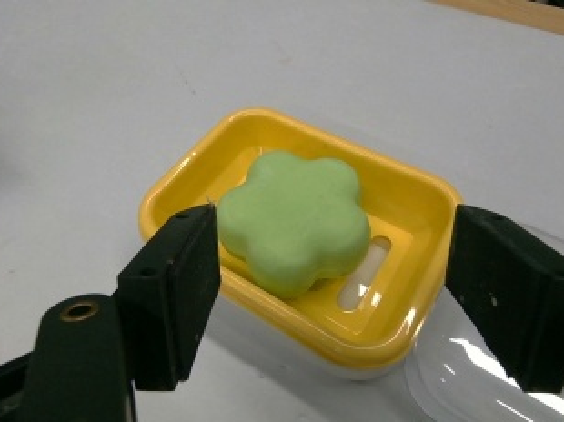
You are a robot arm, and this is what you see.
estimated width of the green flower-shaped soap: 60 millimeters
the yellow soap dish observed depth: 168 millimeters
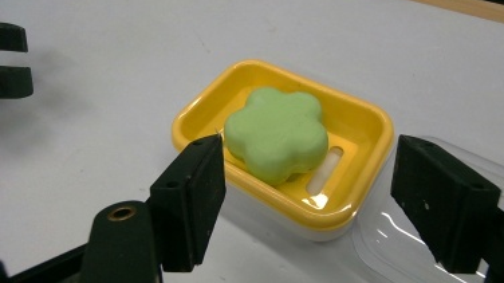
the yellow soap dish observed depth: 153 millimeters
